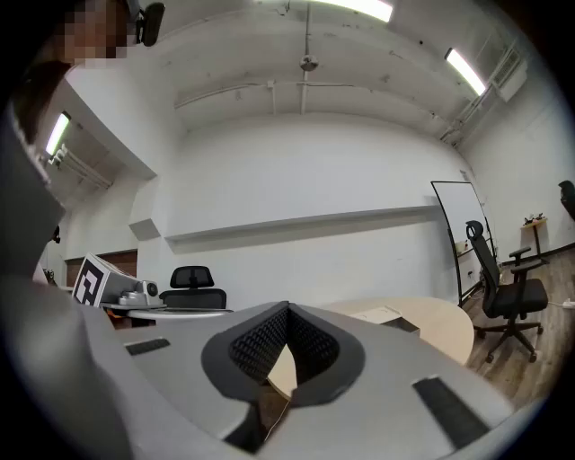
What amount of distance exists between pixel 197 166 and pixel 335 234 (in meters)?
1.58

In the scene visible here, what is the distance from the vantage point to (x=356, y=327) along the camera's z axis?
0.06 m

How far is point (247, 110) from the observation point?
1394 mm

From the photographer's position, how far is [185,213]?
3.514ft

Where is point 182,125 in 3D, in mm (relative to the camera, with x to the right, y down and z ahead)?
(-1438, -1445, 1292)

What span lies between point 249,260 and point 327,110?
222.2 centimetres

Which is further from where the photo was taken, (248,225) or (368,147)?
(368,147)

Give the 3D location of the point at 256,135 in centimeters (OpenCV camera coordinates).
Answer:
(-35.9, -109.7, 134.8)

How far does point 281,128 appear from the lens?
138.7 cm

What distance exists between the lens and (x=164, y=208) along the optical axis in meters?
1.03

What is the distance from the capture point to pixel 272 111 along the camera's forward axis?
1471 millimetres

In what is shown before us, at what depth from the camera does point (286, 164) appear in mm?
1213

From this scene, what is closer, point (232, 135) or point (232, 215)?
point (232, 215)

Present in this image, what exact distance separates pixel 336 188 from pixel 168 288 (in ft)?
5.91

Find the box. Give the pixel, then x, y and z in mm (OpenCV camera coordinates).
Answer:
(384, 317), at (392, 355, 425)

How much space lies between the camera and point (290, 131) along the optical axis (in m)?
1.37

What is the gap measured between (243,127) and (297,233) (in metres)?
1.48
